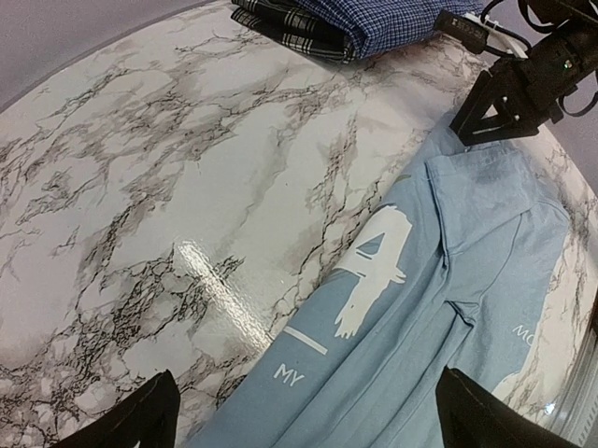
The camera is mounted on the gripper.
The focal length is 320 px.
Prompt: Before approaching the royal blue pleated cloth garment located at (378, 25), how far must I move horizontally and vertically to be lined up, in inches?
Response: Right 3.0in and up 6.6in

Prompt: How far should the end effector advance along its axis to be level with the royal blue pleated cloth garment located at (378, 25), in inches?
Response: 11.0in

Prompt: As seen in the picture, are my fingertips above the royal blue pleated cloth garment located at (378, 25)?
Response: No

